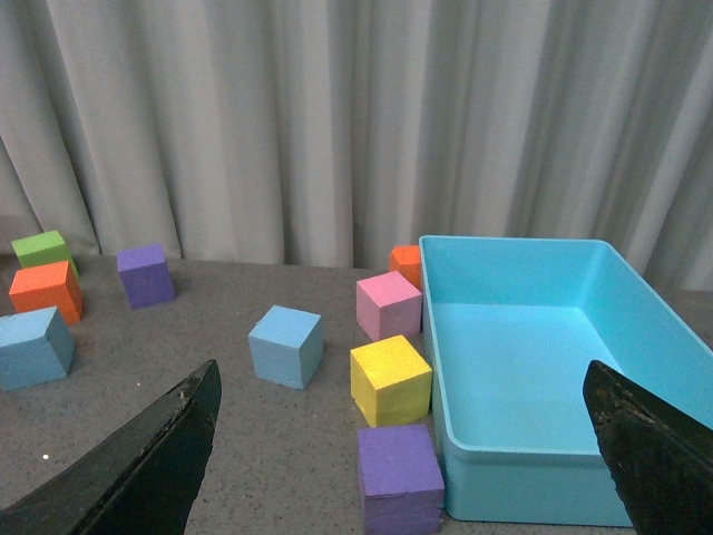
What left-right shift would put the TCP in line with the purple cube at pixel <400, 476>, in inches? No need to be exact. 1 inch right
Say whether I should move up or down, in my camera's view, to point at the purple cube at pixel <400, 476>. down
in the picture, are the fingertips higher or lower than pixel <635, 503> higher
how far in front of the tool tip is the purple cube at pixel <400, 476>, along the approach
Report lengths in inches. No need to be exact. approximately 5 inches
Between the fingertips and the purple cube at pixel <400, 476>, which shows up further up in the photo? the fingertips
